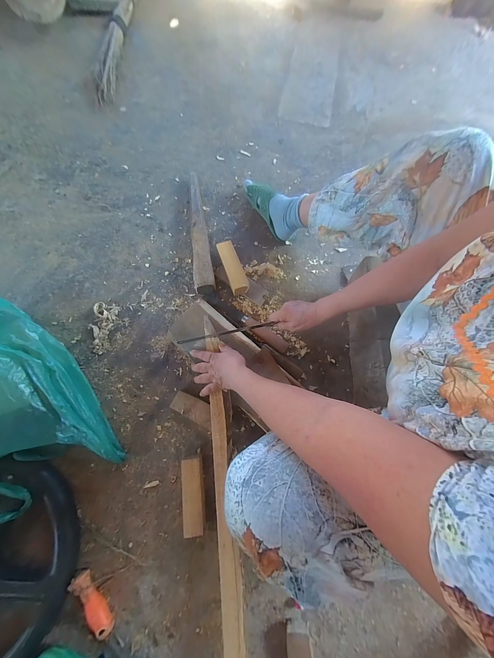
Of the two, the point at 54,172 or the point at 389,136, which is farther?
the point at 389,136

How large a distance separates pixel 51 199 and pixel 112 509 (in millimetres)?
906

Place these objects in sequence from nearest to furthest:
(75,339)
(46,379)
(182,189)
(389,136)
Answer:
(46,379) < (75,339) < (182,189) < (389,136)

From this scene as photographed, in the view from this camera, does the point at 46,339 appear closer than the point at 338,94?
Yes

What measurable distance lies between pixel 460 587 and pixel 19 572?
70.3cm

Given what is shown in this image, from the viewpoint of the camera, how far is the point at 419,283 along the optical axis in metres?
0.33

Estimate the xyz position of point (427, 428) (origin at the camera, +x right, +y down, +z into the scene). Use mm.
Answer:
(135, 74, 167)

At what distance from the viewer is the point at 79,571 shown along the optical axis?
1.453 feet

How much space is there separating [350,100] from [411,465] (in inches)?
55.73

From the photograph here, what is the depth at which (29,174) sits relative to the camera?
0.75 meters

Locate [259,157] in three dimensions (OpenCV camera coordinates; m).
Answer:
(0.046, -0.629, 0.818)

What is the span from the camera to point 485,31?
1.22 metres

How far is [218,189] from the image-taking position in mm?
752

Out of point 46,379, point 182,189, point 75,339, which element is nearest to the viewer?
point 46,379

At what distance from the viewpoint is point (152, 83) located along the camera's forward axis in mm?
952

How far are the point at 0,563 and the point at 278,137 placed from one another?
1.38 m

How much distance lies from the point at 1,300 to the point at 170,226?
0.47 metres

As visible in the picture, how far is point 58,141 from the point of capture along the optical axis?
0.80 meters

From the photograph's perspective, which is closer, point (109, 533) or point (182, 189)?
point (109, 533)

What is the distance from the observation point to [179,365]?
56.6cm

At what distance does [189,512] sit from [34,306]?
0.64m

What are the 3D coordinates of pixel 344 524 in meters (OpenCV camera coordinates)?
(0.093, 0.188, 0.215)

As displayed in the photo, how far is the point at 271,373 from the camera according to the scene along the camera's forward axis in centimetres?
50.2
